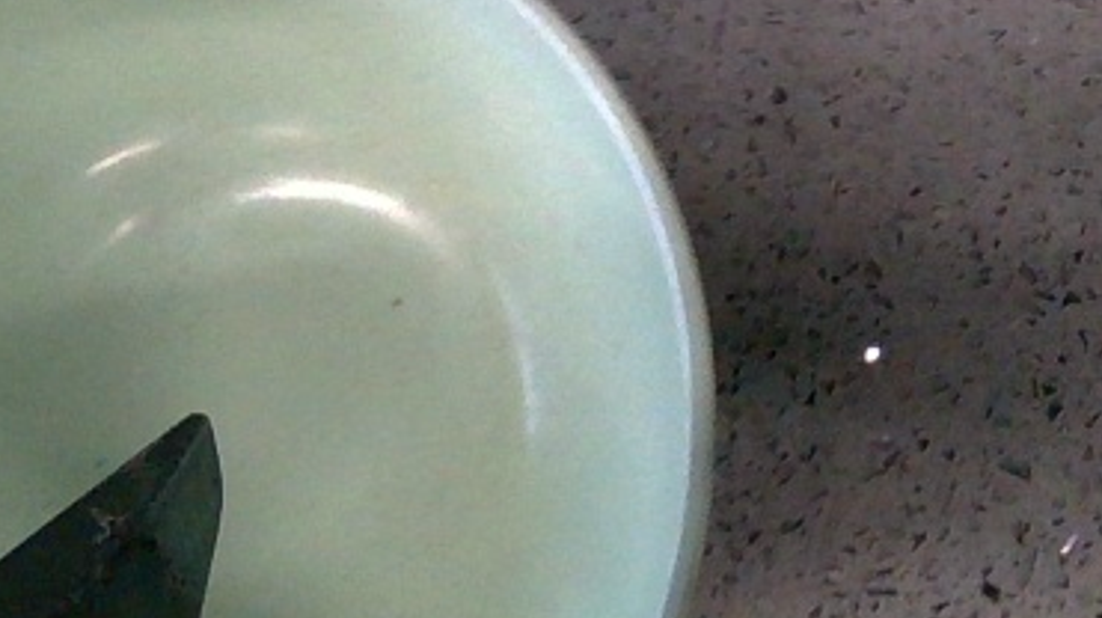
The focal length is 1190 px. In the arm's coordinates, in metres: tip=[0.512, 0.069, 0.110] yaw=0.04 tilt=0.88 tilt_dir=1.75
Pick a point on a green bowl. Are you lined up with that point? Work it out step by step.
Green bowl: at (144, 147)
Spot straight below the gripper: (690, 470)
Offset right in the picture ≈ -0.081 m
Offset up in the picture ≈ 0.049 m
Picture right, in the arm's axes = (cos(yaw), sin(yaw)) = (cos(0.04), sin(0.04)) = (0.999, 0.040)
Picture up, in the arm's axes = (-sin(yaw), cos(yaw)) = (-0.040, 0.999)
Move = offset right * picture right + offset up * picture up = -0.081 * (0.999, 0.040) + 0.049 * (-0.040, 0.999) = (-0.083, 0.046) m
Goal = tip + move = (0.512, 0.069) + (-0.083, 0.046) = (0.429, 0.115) m
Length of the move = sqrt((-0.083)^2 + 0.046^2) = 0.095 m
Lined up (within 0.02 m)? 0.095 >= 0.02, so no
